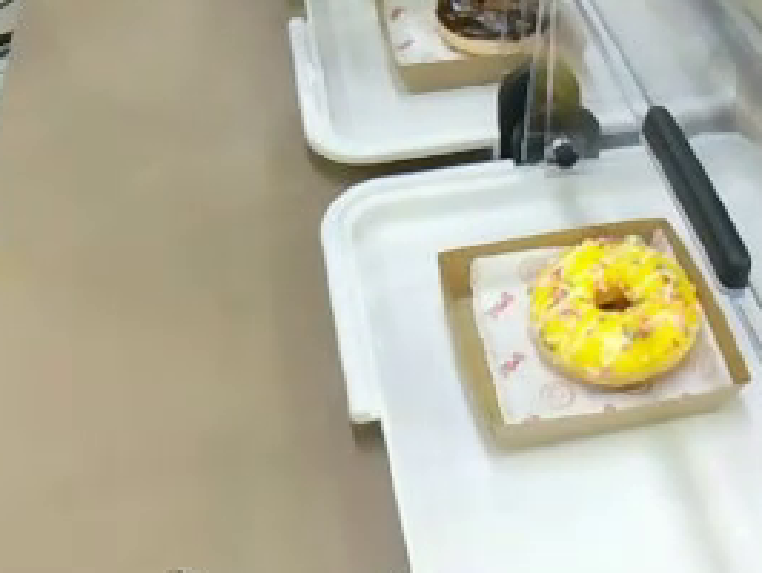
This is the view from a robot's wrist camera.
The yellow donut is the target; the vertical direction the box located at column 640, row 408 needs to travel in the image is up.
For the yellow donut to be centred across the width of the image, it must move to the left.
